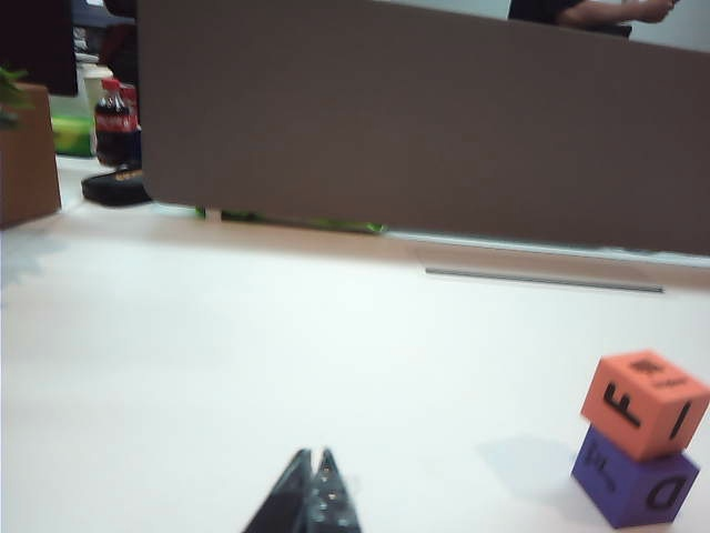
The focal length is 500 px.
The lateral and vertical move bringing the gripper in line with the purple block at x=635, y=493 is 18 centimetres to the right and 21 centimetres down.
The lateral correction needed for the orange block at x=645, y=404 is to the right.
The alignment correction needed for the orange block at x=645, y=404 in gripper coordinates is 19 centimetres to the right and 15 centimetres down.
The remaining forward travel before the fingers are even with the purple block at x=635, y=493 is 16 centimetres.
